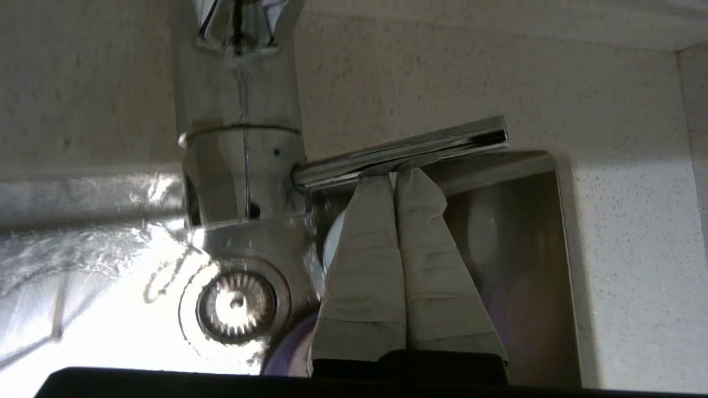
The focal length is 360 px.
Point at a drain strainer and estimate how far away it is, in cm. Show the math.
Position in the image: (237, 300)
Edge pixels: (198, 315), (273, 296)
Span in pixels = √((273 - 198)² + (315 - 296)²) = 77 px
Actual span ≈ 8.0 cm
Depth = focal length × actual span / span in pixels = 360 × 8.0 / 77 = 37.4 cm
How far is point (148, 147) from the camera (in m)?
0.179
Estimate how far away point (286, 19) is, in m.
0.118
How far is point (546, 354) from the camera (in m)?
0.326
